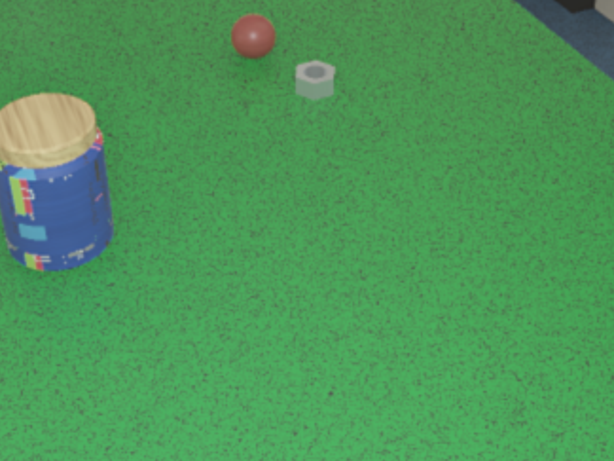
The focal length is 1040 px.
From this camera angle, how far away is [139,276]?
714 mm

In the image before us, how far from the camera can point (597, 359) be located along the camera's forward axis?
2.160ft

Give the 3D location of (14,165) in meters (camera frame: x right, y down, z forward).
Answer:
(-0.184, -0.041, 0.662)

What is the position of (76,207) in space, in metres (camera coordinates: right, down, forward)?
(-0.149, -0.016, 0.683)

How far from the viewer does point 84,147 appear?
66.6 centimetres

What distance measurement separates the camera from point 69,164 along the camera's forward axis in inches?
26.17

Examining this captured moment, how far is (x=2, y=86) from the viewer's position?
888mm

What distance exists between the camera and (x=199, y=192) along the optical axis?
0.781m

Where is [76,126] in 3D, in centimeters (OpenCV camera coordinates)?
(-14.7, -6.7, 66.8)

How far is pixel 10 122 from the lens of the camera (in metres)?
0.671

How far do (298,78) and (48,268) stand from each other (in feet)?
0.904

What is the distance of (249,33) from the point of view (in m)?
0.894

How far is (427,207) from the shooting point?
768mm
